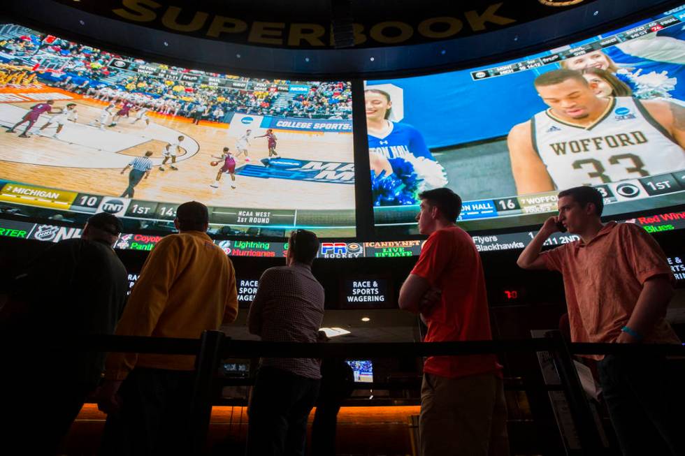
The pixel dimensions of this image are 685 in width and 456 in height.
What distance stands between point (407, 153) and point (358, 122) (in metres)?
1.10

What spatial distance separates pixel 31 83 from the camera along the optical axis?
5781 mm

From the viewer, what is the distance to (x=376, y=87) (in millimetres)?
7168

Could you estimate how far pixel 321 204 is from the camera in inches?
215

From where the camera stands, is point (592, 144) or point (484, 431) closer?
point (484, 431)

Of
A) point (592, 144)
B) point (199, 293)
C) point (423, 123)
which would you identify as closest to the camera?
point (199, 293)

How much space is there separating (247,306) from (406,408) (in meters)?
2.08

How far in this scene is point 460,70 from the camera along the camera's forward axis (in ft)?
23.8

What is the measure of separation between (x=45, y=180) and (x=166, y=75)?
3117mm

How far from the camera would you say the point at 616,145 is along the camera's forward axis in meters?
5.17

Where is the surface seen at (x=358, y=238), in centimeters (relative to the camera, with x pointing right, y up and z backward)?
(20, -14, -511)

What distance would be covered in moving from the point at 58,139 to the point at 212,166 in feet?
6.61

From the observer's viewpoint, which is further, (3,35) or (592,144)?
(3,35)

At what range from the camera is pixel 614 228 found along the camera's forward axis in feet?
5.50

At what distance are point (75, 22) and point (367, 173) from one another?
5.83 metres

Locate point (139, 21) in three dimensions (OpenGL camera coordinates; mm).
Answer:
(-3685, 3755, -7129)

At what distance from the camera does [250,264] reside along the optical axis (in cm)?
468

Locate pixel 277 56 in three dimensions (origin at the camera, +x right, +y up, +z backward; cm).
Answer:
(-124, 330, -756)

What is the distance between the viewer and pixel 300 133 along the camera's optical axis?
6.41m

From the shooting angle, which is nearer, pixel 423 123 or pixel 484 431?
pixel 484 431

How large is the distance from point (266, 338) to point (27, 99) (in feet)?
20.2

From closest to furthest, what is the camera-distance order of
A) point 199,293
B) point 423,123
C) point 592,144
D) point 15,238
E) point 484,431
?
point 484,431 < point 199,293 < point 15,238 < point 592,144 < point 423,123

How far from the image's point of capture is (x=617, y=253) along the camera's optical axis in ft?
5.21
